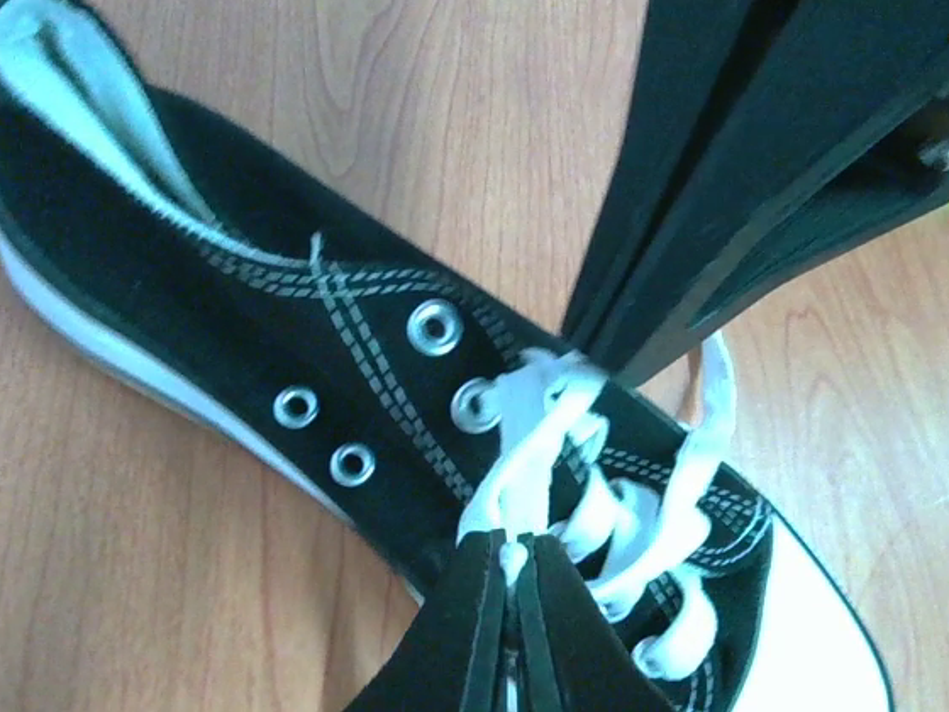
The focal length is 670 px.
Q1. Someone told to hand over the right one of the metal eyelet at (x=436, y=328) and the shoe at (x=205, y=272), as seen in this photo, gives the metal eyelet. Was that wrong?
A1. no

Q2. Suppose you trimmed away the right half of the picture. Would most of the shoe remain?
A2. yes

